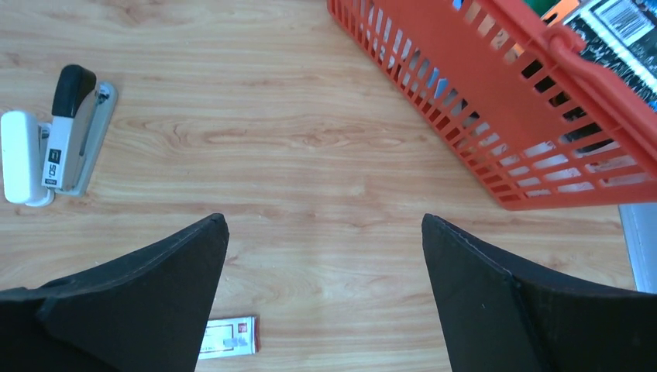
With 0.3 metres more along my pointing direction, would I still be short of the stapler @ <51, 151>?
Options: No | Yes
No
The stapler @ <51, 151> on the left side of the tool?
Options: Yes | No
Yes
